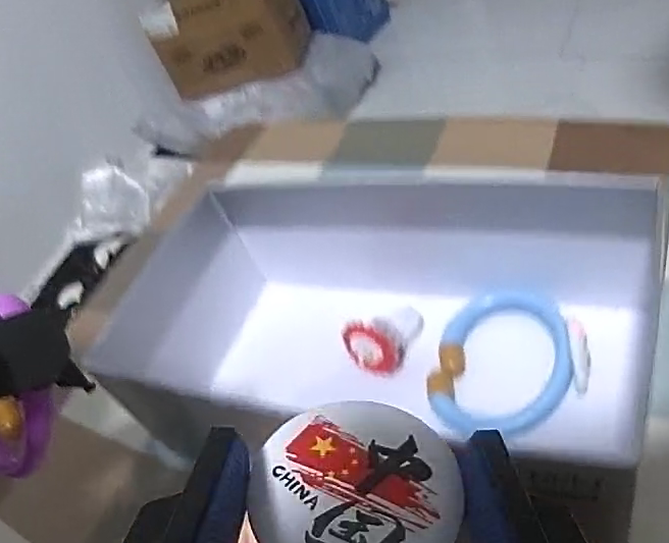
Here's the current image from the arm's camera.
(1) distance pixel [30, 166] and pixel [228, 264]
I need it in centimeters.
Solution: About 91.3 centimeters.
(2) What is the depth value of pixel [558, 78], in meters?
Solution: It's about 1.062 meters away.
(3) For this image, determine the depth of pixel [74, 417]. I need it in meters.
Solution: Close to 0.280 meters.
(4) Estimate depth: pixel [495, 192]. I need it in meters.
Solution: Somewhere near 0.201 meters.
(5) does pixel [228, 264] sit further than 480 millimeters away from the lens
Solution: No
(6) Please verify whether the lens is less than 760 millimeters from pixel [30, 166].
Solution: No
